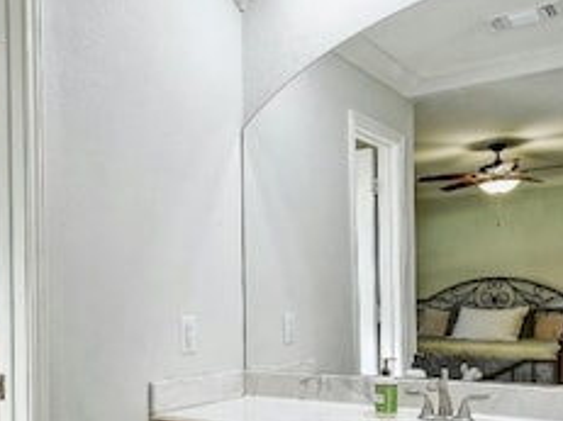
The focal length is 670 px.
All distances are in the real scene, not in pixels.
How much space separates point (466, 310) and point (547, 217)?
0.38m

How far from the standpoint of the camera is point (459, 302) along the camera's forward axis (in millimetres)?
2430

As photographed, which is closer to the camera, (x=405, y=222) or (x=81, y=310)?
(x=81, y=310)

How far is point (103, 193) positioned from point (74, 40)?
463 mm

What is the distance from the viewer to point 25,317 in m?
1.75

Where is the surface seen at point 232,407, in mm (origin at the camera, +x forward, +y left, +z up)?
(2360, 183, -709)

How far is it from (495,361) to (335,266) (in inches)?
25.7

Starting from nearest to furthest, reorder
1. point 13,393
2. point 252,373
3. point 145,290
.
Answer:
point 13,393 → point 145,290 → point 252,373

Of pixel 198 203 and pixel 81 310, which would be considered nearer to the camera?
pixel 81 310

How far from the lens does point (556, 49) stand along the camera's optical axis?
2388mm

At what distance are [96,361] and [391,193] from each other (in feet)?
4.10

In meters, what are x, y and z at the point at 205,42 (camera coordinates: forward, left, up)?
(2.61, 0.31, 0.63)

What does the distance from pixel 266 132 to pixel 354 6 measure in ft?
1.83

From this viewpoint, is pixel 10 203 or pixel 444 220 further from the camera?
pixel 444 220

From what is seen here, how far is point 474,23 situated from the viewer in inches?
97.0

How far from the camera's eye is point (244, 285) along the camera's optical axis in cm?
272

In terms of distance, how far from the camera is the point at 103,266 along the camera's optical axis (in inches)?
79.7

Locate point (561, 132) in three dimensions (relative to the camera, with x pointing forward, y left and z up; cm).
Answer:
(237, -86, 23)

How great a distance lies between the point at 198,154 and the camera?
99.2 inches

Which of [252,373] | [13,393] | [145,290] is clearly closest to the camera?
[13,393]

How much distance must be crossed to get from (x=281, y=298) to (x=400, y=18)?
110cm

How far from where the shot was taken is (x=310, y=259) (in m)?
2.70

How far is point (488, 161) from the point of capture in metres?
2.46
